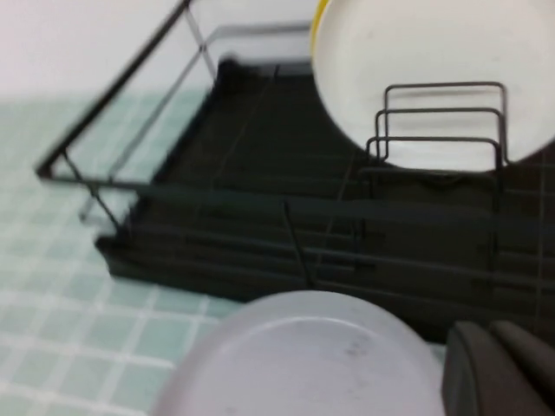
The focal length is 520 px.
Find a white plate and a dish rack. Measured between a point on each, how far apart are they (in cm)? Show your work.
White plate: pixel (301, 353), depth: about 36.0 cm
Dish rack: pixel (288, 177), depth: about 49.4 cm
Gap in the image plane: about 13.1 cm
Depth gap = 49.4 - 36.0 = 13.4 cm
Total distance = sqrt(gap in the image plane^2 + depth gap^2) = sqrt(13.1^2 + 13.4^2) = 18.7 cm
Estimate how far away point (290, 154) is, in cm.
51.3
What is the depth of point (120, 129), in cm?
64.4
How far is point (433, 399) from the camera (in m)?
0.32
